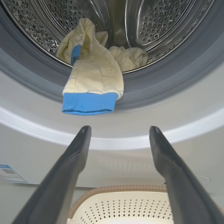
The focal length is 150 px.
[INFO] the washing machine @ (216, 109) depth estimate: 22.2 cm
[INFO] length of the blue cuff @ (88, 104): 6.6 cm
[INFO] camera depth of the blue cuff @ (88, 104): 19.4 cm
